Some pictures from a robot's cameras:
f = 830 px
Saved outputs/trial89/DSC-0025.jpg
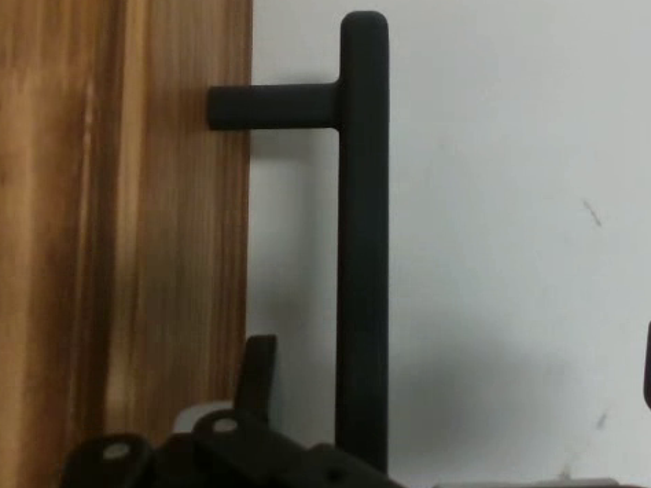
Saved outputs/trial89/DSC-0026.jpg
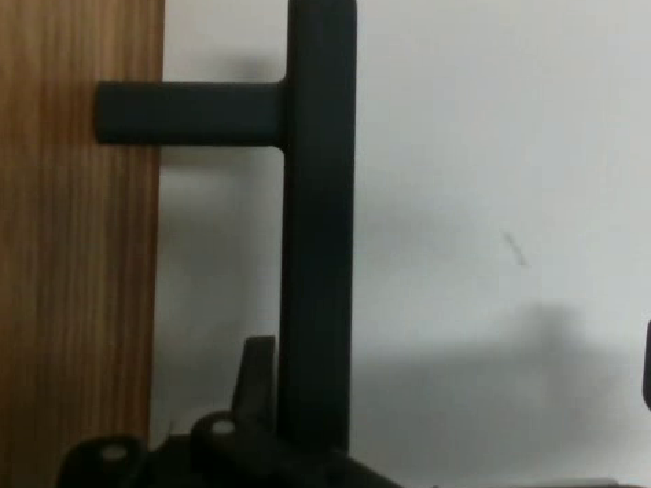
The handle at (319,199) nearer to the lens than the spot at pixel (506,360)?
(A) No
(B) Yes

(B)

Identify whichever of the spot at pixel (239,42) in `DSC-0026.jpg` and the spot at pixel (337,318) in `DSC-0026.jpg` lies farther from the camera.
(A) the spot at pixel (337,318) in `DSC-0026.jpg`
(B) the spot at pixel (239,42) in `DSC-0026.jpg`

(B)

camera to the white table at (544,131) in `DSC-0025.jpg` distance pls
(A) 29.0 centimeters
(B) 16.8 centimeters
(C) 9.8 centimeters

(A)

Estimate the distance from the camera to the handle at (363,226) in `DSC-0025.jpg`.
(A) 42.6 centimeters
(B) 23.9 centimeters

(B)

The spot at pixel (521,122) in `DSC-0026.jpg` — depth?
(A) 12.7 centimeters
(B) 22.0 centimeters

(B)

